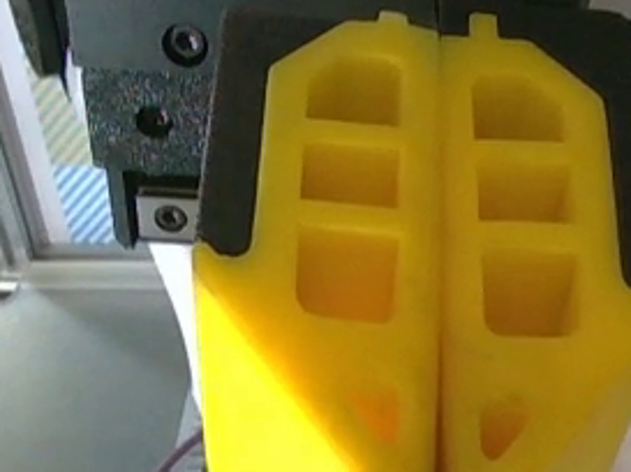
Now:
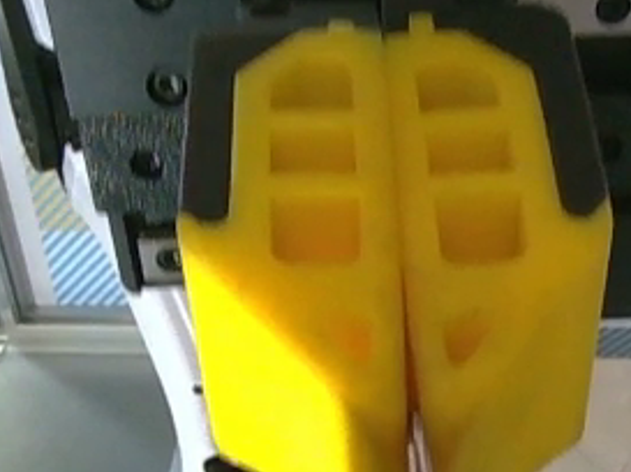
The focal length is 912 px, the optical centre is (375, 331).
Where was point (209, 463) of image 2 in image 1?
hidden
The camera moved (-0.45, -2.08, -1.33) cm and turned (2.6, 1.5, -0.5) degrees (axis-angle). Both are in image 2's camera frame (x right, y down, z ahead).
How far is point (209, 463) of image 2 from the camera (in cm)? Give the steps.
In image 1: hidden, so can't triangulate
Estimated depth ~ 43.2 cm
